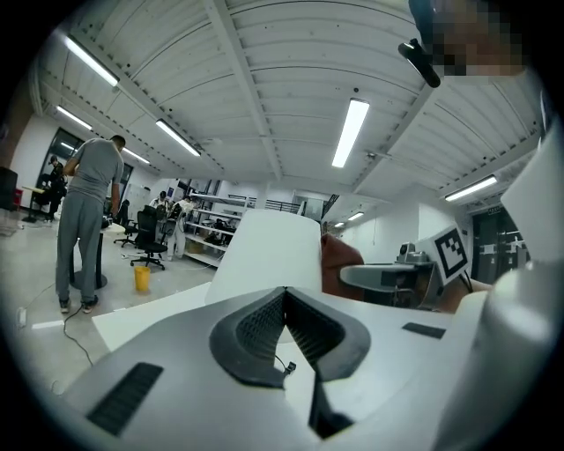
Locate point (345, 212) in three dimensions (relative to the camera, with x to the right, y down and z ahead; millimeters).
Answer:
(2303, -389, 4619)

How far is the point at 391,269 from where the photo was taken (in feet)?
0.441

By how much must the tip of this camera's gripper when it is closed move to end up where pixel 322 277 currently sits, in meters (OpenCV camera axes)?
(0.051, 0.026, 0.070)

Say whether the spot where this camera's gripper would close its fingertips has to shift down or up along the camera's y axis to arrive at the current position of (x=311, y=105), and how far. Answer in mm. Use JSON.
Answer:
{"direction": "up", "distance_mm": 1643}

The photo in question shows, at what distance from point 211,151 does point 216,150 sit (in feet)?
0.660

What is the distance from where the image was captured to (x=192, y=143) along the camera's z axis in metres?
2.511

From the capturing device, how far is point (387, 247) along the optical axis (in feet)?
9.539

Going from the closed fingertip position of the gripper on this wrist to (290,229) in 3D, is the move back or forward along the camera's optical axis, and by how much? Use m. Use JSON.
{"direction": "forward", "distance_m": 0.075}

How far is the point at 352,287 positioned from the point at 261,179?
374.4cm

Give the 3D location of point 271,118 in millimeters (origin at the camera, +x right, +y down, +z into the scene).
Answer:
(-165, -1651, 1771)

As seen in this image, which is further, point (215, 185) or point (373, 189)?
point (215, 185)

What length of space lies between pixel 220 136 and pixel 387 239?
15.363ft

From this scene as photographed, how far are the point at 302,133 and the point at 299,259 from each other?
94.70 inches

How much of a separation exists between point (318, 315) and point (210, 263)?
3472 millimetres

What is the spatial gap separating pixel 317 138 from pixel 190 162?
148.16 inches

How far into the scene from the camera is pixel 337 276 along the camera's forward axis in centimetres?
17.2

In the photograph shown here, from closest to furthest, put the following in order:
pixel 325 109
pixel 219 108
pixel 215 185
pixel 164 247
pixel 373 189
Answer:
pixel 325 109 < pixel 219 108 < pixel 164 247 < pixel 373 189 < pixel 215 185

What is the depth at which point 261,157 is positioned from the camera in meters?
2.909

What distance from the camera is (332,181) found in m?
3.241

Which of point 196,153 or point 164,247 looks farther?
point 196,153

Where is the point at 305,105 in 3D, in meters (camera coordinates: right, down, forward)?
(0.312, -1.606, 1.442)

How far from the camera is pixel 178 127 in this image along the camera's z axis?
78.92 inches

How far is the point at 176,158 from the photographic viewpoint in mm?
3296

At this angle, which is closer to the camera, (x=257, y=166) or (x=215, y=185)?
(x=257, y=166)

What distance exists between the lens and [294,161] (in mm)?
2836

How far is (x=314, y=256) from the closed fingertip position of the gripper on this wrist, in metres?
0.082

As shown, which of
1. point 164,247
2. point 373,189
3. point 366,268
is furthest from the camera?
point 373,189
